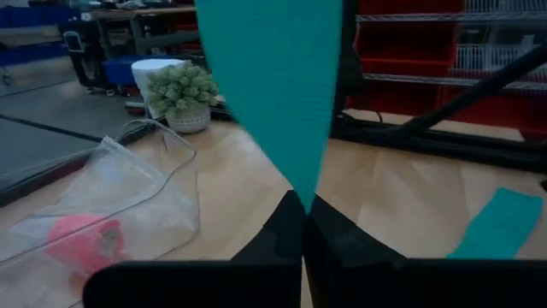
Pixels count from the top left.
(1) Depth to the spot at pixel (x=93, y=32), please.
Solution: 3106 millimeters
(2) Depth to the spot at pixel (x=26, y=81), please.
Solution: 3882 millimeters
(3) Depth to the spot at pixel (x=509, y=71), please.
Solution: 394 millimeters
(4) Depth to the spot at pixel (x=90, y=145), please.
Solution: 2400 millimeters
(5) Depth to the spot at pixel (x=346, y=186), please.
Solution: 421 millimeters
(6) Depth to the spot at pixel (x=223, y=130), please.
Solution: 626 millimeters
